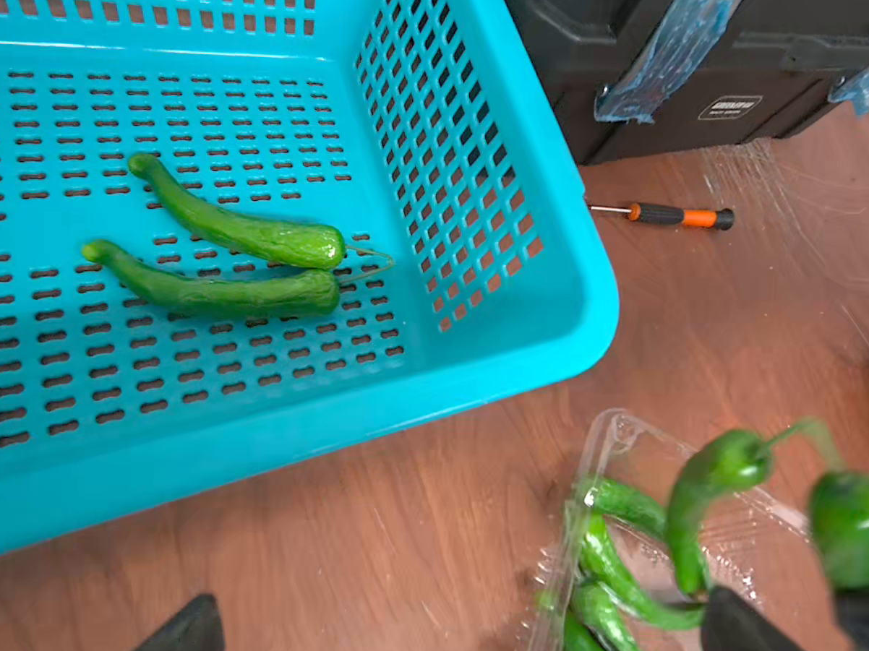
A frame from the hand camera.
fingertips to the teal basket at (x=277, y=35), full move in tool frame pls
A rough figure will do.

left: 0.11 meters, then up: 0.10 meters, then forward: 0.25 meters

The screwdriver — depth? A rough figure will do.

0.34 meters

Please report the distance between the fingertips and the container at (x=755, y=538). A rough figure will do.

0.27 meters

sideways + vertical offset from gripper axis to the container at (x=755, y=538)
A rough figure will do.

right: 0.17 meters, then down: 0.15 meters

